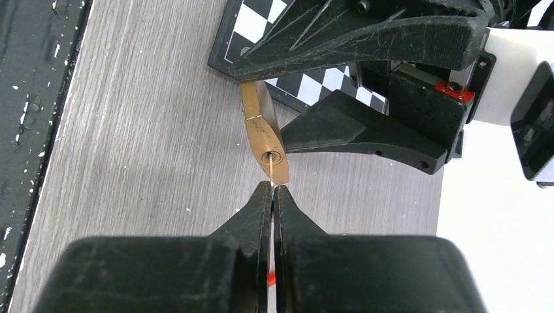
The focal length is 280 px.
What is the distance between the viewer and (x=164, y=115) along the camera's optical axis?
0.293 m

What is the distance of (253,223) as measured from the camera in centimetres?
9.0

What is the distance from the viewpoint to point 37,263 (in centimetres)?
23.5

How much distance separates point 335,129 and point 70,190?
235mm

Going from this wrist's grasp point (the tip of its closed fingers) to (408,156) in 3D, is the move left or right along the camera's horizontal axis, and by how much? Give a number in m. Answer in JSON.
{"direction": "right", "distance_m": 0.092}

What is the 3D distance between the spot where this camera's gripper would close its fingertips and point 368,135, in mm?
91

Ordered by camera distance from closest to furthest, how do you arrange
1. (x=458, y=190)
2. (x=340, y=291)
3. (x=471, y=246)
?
(x=340, y=291)
(x=471, y=246)
(x=458, y=190)

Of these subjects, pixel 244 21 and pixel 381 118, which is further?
pixel 244 21

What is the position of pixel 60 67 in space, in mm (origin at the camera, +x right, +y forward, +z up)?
(-189, 242, 78)

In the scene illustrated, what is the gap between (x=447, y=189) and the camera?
0.658 metres

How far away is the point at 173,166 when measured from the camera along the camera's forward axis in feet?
0.980

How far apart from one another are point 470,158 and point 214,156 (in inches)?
23.53

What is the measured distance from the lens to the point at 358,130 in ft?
0.674

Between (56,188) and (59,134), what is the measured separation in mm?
47

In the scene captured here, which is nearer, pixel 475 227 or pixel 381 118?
pixel 381 118

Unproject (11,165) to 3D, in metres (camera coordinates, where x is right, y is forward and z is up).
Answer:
(-0.215, 0.225, -0.006)

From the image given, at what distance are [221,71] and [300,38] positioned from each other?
170 mm

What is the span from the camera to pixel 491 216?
58.2cm

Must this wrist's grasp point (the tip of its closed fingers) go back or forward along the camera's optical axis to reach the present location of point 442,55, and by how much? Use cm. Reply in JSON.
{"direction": "back", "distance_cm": 2.7}

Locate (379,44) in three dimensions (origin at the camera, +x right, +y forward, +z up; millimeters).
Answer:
(48, 133, 53)

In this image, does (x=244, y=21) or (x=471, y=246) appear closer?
(x=244, y=21)

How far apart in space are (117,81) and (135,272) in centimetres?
28.6

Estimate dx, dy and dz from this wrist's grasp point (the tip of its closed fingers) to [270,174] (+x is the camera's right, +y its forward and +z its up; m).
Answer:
(-0.002, 0.025, 0.006)

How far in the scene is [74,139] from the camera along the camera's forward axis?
0.816 ft

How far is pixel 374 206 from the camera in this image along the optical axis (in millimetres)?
499

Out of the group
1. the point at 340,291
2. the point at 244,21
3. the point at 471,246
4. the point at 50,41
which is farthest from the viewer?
the point at 471,246

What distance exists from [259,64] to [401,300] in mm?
146
